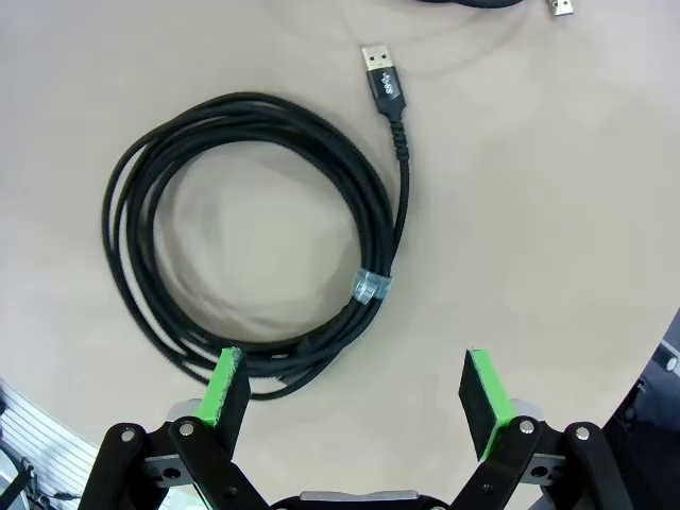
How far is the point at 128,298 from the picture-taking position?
192 millimetres

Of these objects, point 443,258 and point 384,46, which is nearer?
point 384,46

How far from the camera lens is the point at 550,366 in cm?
21.2

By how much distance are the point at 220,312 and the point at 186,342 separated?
0.03 meters

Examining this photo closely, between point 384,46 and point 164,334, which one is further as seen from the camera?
point 164,334

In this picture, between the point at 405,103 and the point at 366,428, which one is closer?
the point at 405,103

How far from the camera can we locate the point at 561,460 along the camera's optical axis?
0.269 ft

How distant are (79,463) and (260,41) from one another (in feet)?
2.18

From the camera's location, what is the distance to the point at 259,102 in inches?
6.78

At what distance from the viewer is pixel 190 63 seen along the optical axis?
0.17 metres

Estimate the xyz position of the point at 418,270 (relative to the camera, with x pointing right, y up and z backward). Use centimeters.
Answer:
(4.0, -0.4, -19.8)

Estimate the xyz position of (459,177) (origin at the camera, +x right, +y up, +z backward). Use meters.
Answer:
(0.059, 0.043, -0.183)

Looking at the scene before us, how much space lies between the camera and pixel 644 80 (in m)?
0.16

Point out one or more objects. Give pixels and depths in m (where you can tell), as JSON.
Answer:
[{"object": "USB plug", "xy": [383, 78], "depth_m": 0.164}, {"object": "clear tie", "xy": [371, 285]}]

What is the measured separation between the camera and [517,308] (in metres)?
0.20

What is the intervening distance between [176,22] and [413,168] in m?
0.15

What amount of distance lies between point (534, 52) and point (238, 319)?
0.714ft

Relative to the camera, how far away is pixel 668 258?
18.8cm
